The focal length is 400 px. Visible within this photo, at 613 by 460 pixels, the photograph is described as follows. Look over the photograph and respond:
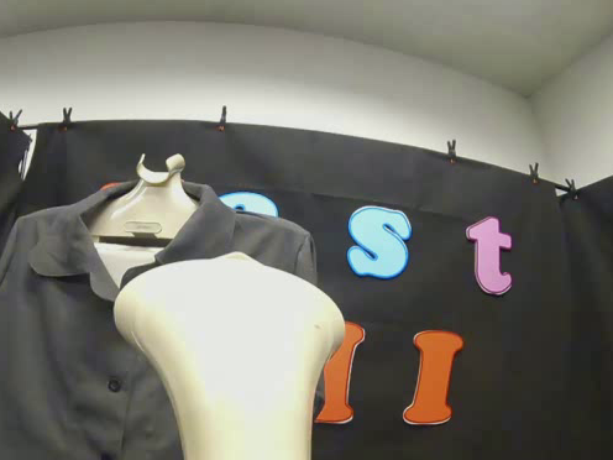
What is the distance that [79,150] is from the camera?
133.6 centimetres

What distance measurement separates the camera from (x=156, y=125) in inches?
55.30

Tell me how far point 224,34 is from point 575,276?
2481 millimetres

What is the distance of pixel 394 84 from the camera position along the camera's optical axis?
7.786 feet

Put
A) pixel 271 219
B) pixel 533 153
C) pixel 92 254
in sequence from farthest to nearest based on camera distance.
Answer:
1. pixel 533 153
2. pixel 271 219
3. pixel 92 254

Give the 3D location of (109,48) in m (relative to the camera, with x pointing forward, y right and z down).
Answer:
(2.188, -1.186, -1.451)

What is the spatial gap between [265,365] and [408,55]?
2962 mm

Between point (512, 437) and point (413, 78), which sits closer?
point (512, 437)

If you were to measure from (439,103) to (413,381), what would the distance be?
79.48 inches

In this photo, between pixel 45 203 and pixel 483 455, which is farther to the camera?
pixel 45 203

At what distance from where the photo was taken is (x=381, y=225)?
4.108 ft

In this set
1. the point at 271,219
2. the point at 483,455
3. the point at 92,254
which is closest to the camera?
the point at 92,254

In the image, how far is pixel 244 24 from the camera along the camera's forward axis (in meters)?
2.46

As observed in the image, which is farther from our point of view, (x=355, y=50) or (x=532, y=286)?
(x=355, y=50)

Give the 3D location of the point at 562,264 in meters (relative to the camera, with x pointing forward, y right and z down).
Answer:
(1.305, 0.966, 0.082)

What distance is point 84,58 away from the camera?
212.5 cm

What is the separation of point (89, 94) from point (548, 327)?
8.323 feet

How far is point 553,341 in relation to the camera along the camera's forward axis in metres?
1.16

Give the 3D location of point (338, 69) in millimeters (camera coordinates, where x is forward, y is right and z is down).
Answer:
(2346, 220, -1156)

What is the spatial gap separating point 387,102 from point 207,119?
1229 mm

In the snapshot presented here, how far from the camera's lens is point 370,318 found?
1.11 m

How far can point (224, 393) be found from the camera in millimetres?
106

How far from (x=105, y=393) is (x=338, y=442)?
814 millimetres
